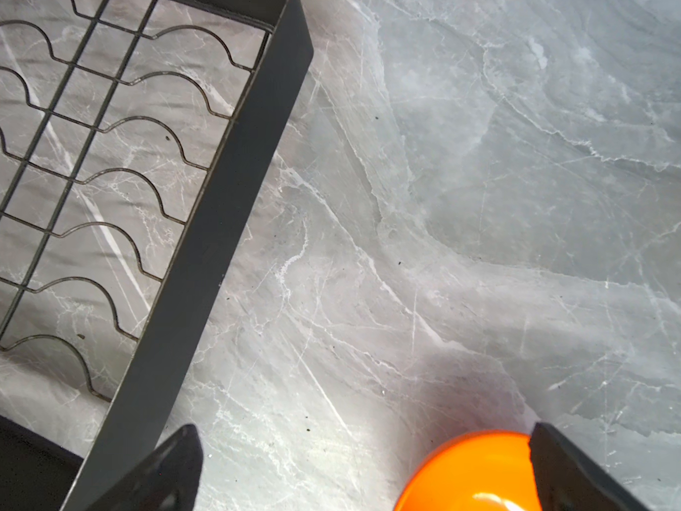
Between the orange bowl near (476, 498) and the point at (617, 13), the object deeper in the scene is the point at (617, 13).
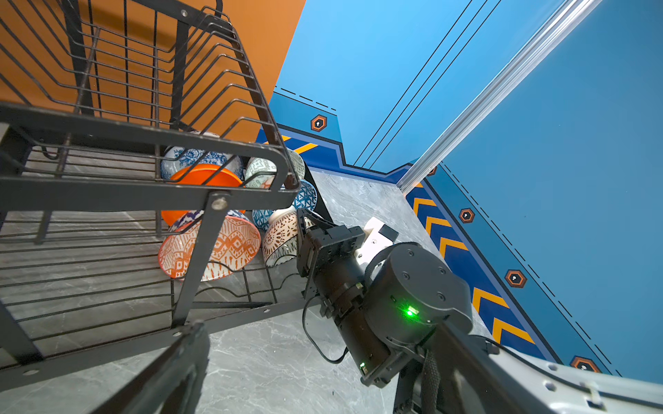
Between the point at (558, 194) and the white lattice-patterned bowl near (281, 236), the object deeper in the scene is the point at (558, 194).
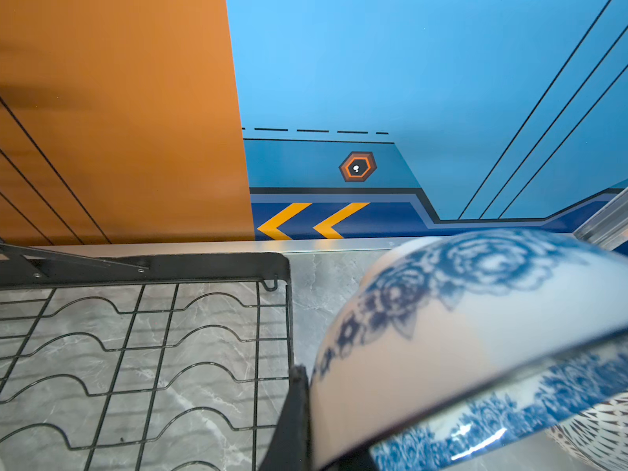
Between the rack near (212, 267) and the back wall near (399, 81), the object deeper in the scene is the rack.
